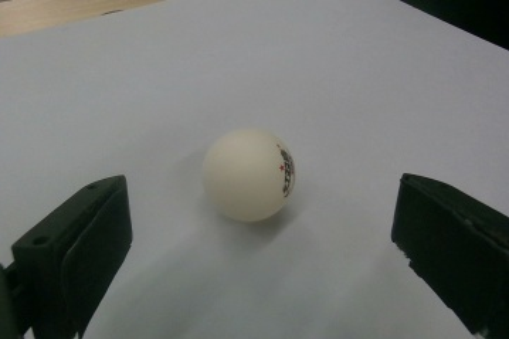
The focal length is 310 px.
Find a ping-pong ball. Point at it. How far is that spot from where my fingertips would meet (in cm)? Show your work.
Where the fingertips would meet: at (257, 190), depth ~ 11.4 cm
Ping-pong ball: at (250, 173), depth ~ 11.6 cm
Ahead = object depth - fingertip depth = 11.6 - 11.4 = 0.2 cm
Right of the fingertips ~ -0.3 cm
Down from the fingertips ~ -0.6 cm
Total distance = sqrt(ahead**2 + right**2 + down**2) = sqrt(0.2**2 + (-0.3)**2 + (-0.6)**2) = 0.7 cm
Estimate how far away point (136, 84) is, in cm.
19.3
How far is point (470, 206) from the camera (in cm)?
6.4
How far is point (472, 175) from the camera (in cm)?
17.5
